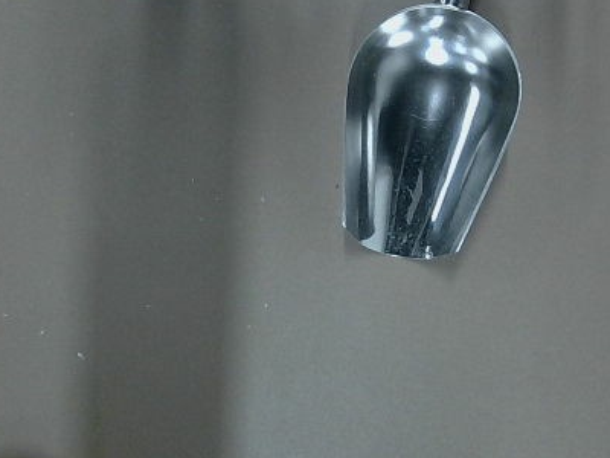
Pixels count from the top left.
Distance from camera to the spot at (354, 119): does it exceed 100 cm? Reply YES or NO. NO.
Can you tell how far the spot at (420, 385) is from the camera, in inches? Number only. 17.1
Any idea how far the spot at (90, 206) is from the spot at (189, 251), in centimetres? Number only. 6.5
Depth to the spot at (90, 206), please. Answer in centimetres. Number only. 44.0
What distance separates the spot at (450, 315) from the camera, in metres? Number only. 0.431
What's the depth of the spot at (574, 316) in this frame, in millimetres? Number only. 426
